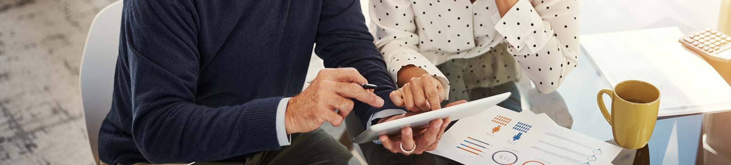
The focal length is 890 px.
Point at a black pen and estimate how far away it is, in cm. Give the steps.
Location: (362, 85)
Edges: (307, 81), (377, 86)
Apparent span = sqrt((377 - 307)**2 + (86 - 81)**2) = 70 px
Actual span ~ 10.5 cm
Distance from the camera = focal length * actual span / apparent span = 890 * 10.5 / 70 = 133.5 cm
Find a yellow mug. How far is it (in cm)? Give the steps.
Location: (632, 112)
Edges: (631, 80), (632, 148)
Apparent span = sqrt((632 - 631)**2 + (148 - 80)**2) = 68 px
Actual span ~ 10.2 cm
Distance from the camera = focal length * actual span / apparent span = 890 * 10.2 / 68 = 133.5 cm
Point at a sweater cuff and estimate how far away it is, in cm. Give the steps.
Location: (259, 124)
Edges: (256, 147), (263, 98)
Apparent span = sqrt((263 - 256)**2 + (147 - 98)**2) = 49 px
Actual span ~ 7.4 cm
Distance from the camera = focal length * actual span / apparent span = 890 * 7.4 / 49 = 134.4 cm
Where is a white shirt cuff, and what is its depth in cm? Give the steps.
Location: (281, 123)
Edges: (282, 98), (283, 145)
Apparent span = sqrt((283 - 282)**2 + (145 - 98)**2) = 47 px
Actual span ~ 7.0 cm
Distance from the camera = focal length * actual span / apparent span = 890 * 7.0 / 47 = 132.6 cm
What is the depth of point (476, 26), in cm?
167.6
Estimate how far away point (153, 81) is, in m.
1.358
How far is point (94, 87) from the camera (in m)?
1.548
